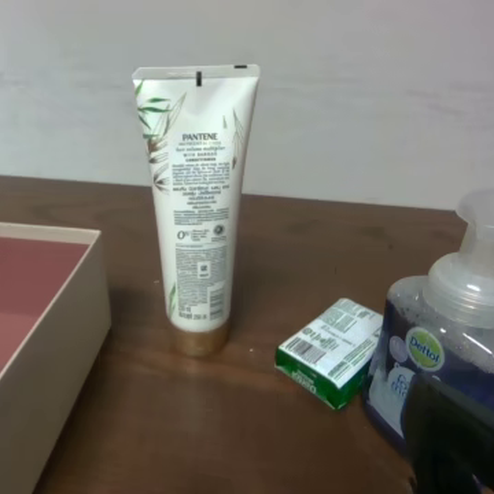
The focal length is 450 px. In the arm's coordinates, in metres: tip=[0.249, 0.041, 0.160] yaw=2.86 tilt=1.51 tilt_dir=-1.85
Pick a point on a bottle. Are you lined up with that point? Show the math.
Bottle: at (459, 336)
Going straight down, the gripper lands: below the image
Offset right in the image ≈ 0.131 m
Offset up in the image ≈ 0.104 m
Image right, in the arm's axes = (cos(yaw), sin(yaw)) = (cos(2.86), sin(2.86)) = (-0.961, 0.278)
Image up, in the arm's axes = (-sin(yaw), cos(yaw)) = (-0.278, -0.961)
Move = offset right × image right + offset up × image up = 0.131 × (-0.961, 0.278) + 0.104 × (-0.278, -0.961) = (-0.155, -0.064) m
New position = tip + move = (0.249, 0.041) + (-0.155, -0.064) = (0.094, -0.023) m
Length of the move = √((-0.155)² + (-0.064)²) = 0.168 m
Lined up (within 0.02 m)? 0.168 ≥ 0.02, so no
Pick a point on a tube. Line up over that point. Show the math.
Tube: at (194, 98)
Going straight down, the gripper lands: below the image
Offset right in the image ≈ 0.008 m
Offset up in the image ≈ 0.210 m
Image right, in the arm's axes = (cos(yaw), sin(yaw)) = (cos(2.86), sin(2.86)) = (-0.961, 0.278)
Image up, in the arm's axes = (-sin(yaw), cos(yaw)) = (-0.278, -0.961)
Move = offset right × image right + offset up × image up = 0.008 × (-0.961, 0.278) + 0.210 × (-0.278, -0.961) = (-0.066, -0.200) m
New position = tip + move = (0.249, 0.041) + (-0.066, -0.200) = (0.183, -0.159) m
Length of the move = √((-0.066)² + (-0.200)²) = 0.211 m
Lined up already (within 0.02 m)? 0.211 ≥ 0.02, so no
